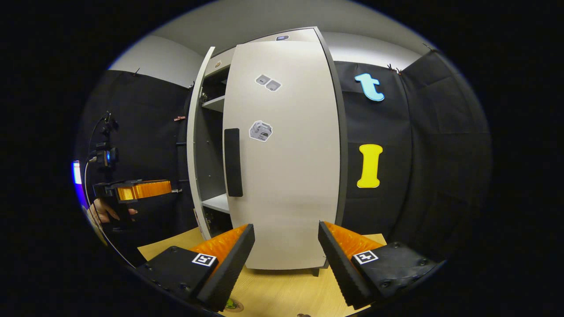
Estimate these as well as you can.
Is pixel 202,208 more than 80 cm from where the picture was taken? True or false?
false
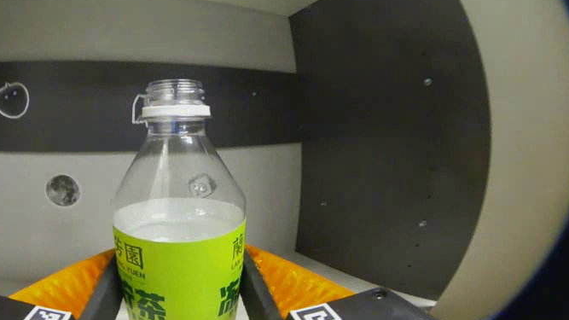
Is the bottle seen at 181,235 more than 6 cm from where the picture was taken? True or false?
true
